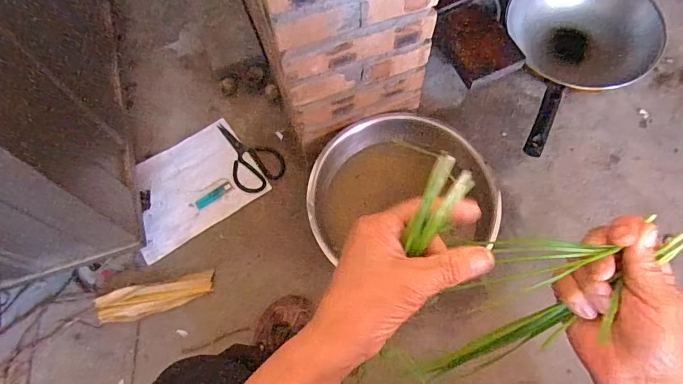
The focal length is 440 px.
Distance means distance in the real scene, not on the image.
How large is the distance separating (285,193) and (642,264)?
64.8 centimetres

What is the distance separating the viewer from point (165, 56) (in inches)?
38.20

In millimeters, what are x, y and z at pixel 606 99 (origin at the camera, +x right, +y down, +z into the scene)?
(561, -196, 923)

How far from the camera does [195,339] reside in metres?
0.778

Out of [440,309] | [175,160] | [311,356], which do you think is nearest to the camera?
[311,356]

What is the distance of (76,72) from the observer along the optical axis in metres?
0.668

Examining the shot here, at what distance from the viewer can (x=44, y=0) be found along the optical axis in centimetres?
62.9

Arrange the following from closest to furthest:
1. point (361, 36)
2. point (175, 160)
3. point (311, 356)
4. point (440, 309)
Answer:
point (311, 356) → point (361, 36) → point (440, 309) → point (175, 160)

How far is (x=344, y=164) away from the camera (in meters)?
0.817

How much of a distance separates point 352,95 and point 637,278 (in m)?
0.522

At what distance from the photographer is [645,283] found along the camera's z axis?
29.5 centimetres

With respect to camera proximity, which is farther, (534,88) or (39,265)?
(534,88)

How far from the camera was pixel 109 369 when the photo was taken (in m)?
0.732

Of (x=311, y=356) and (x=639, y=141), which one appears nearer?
(x=311, y=356)

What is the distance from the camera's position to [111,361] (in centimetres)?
73.4

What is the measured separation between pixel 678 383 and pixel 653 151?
75.1cm

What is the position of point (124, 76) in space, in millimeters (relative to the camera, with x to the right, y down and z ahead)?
(-464, -248, 932)

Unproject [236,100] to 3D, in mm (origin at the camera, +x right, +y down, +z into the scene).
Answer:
(-224, -194, 928)

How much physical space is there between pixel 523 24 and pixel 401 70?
1.301 feet

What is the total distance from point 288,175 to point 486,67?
1.466 feet

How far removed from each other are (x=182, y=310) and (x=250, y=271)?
5.31 inches

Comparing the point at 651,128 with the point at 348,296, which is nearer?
the point at 348,296

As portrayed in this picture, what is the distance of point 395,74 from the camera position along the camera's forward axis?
2.338 ft
